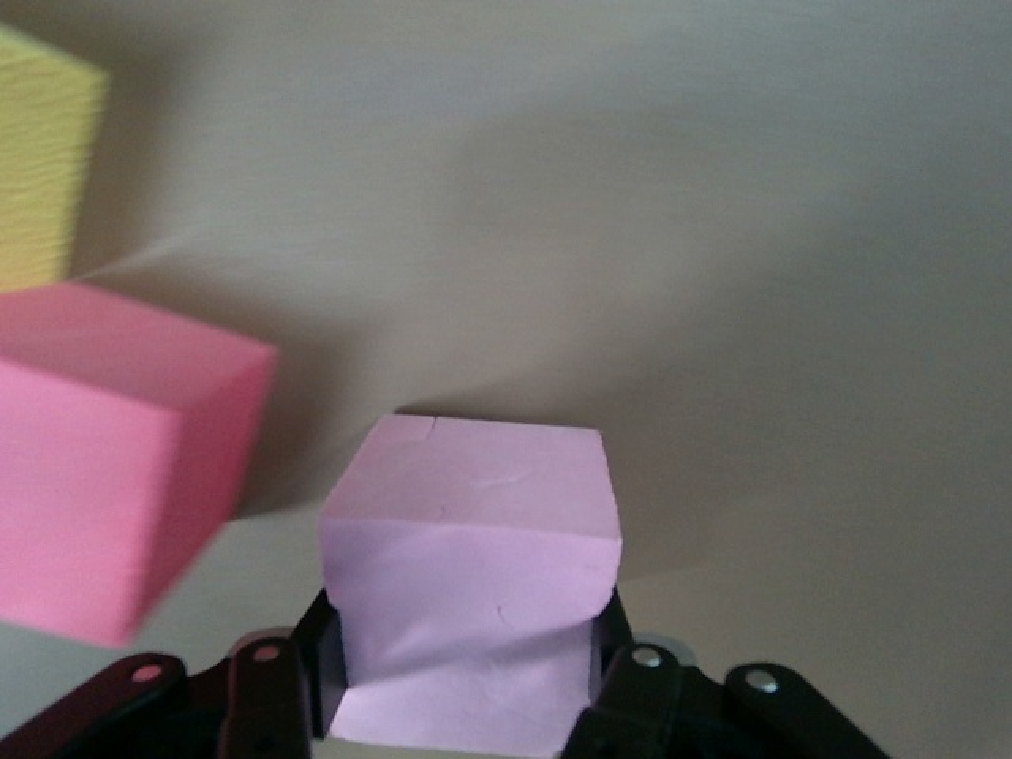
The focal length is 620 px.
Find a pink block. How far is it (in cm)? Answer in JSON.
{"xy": [132, 402], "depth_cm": 12.3}
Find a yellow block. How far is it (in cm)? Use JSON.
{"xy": [51, 90], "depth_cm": 14.6}
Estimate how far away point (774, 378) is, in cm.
18.3
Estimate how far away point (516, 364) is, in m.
0.181
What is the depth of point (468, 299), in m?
0.176
